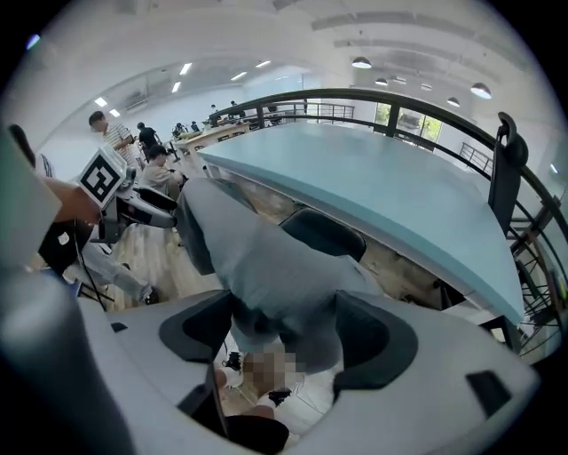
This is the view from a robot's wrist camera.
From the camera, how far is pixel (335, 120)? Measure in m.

Approximately 0.903m

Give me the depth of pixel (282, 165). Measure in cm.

Approximately 32.1cm

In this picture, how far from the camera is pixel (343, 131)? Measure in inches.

Approximately 23.9in

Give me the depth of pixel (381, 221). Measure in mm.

Approximately 185mm

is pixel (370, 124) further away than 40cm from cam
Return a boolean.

True

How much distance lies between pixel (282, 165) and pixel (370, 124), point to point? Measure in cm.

Approximately 95.4cm

